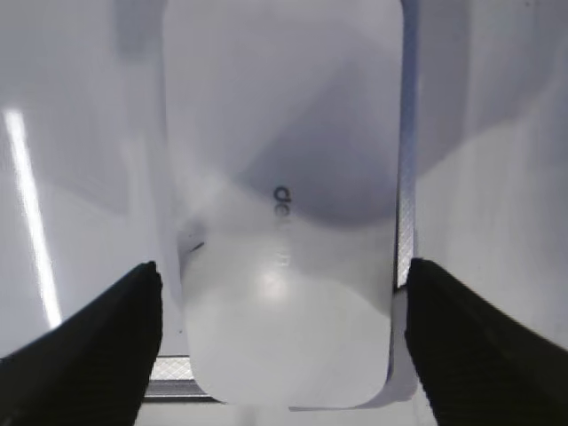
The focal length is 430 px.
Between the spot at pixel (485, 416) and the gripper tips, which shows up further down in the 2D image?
the spot at pixel (485, 416)

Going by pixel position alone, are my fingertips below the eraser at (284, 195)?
yes

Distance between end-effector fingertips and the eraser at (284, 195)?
2.7 centimetres

